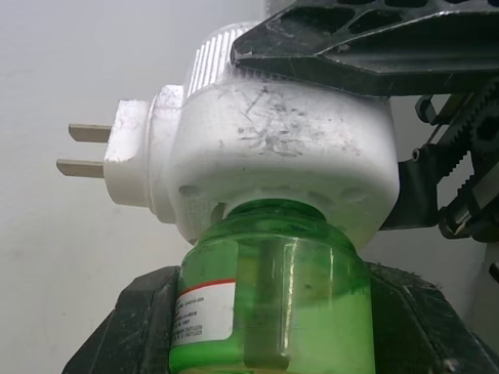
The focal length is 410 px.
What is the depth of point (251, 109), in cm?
7.5
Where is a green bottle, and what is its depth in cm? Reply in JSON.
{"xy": [271, 312], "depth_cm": 6.9}
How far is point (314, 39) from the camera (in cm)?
8.0
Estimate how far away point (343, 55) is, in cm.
7.7
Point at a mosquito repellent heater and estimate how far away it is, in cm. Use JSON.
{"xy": [266, 137], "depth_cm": 7.3}
